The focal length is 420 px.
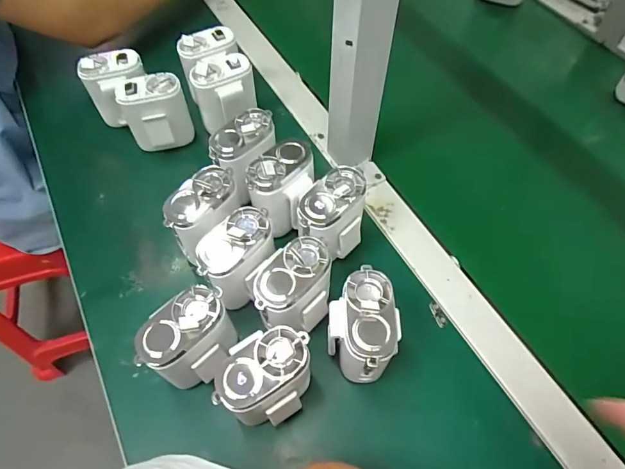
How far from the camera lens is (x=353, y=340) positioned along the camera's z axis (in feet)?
0.983

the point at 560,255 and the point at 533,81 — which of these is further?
the point at 533,81

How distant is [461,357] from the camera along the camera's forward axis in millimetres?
370

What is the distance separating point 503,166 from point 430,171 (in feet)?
0.267

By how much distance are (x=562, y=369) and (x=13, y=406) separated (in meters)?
1.183

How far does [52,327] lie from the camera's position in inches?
47.05

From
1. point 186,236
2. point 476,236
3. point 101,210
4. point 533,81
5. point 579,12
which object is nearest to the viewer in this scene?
point 186,236

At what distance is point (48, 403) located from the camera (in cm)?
108.3

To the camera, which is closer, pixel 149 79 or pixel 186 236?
pixel 186 236

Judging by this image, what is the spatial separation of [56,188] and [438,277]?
1.393 feet

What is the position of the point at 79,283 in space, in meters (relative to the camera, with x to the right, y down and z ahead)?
(-0.231, 0.049, 0.412)

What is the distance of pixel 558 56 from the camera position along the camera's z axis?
0.682m

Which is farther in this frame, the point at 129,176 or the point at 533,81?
the point at 533,81

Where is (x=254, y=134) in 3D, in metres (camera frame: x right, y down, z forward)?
(-0.056, -0.096, 0.404)

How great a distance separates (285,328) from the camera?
30.1cm

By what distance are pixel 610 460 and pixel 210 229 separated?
37.1 cm

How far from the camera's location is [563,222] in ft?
1.556

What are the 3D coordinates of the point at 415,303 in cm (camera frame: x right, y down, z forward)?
(9.6, 6.4, 39.7)

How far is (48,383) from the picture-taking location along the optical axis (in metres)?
1.061

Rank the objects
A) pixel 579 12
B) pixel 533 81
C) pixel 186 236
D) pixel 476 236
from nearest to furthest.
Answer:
pixel 186 236
pixel 476 236
pixel 579 12
pixel 533 81

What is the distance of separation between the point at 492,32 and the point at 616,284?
454 mm

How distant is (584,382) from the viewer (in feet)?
1.466

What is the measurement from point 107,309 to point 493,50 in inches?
27.30
